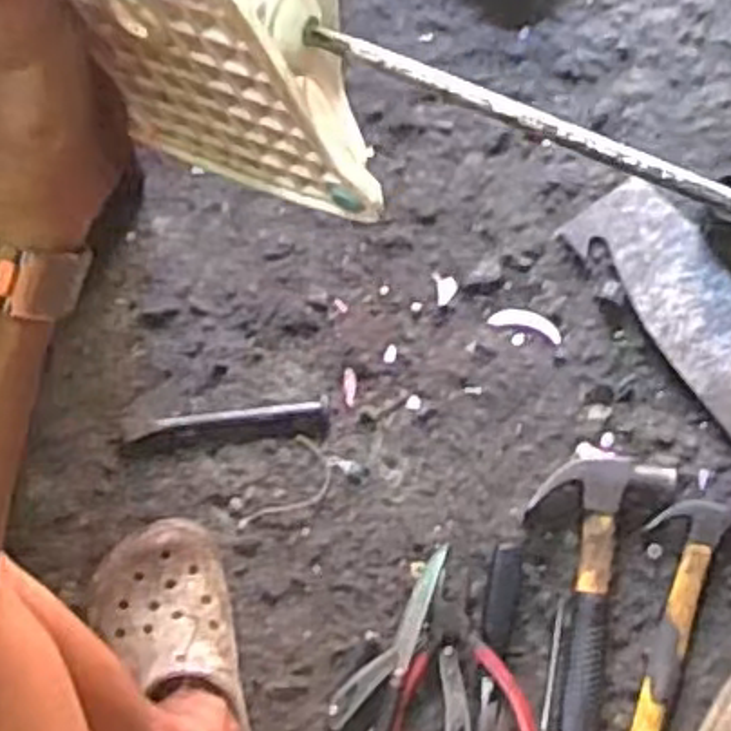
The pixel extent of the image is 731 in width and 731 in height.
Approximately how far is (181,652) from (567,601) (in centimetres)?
31.3

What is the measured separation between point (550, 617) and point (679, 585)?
11.4 cm

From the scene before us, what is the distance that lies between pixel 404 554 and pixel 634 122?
0.469 metres

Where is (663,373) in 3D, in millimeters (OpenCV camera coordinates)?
(277, 8, 936)

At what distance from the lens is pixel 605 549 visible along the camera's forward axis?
866mm

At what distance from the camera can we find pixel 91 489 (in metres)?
0.924

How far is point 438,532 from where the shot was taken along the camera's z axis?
0.900m

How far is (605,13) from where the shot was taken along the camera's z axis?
3.365 ft

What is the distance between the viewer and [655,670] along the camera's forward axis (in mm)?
847

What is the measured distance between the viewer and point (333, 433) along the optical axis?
3.045ft

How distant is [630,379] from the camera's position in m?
0.938

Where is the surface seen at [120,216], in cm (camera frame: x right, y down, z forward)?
(-20.8, -12.9, 97.4)

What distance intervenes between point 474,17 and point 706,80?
0.235 m

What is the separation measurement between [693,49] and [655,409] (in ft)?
1.207

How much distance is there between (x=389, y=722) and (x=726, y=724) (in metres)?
0.274

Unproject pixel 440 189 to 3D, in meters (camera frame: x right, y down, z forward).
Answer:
(0.075, -0.163, 0.985)

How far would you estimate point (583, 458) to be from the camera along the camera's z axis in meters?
0.901

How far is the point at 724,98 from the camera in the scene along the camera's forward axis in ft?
3.238
